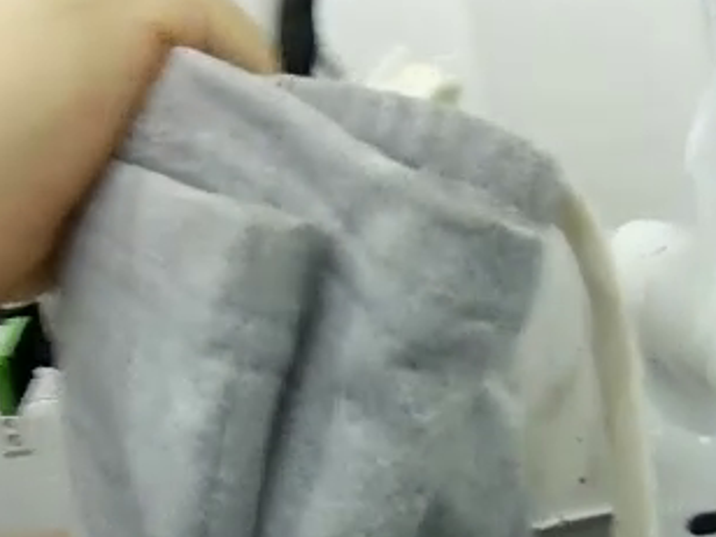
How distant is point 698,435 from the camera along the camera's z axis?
2.134 ft

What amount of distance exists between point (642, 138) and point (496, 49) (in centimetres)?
39.7

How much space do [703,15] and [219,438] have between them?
1927mm

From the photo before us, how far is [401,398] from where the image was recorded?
10.4 cm

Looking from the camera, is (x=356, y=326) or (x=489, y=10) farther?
(x=489, y=10)

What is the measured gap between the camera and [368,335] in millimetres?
105

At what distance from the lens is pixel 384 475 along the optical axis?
0.341ft

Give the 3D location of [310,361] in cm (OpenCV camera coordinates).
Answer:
(-0.6, 1.2, 10.8)

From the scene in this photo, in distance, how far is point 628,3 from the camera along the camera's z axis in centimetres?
171.9

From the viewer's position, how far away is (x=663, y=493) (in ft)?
2.19

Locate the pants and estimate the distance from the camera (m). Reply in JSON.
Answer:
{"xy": [305, 528], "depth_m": 0.106}

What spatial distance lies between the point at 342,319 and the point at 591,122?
1.78 m

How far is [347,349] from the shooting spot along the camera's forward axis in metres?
0.11

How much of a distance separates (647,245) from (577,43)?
1.18 m

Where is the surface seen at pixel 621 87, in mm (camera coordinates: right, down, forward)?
(582, -404, 1770)

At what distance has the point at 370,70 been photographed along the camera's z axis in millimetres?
1699
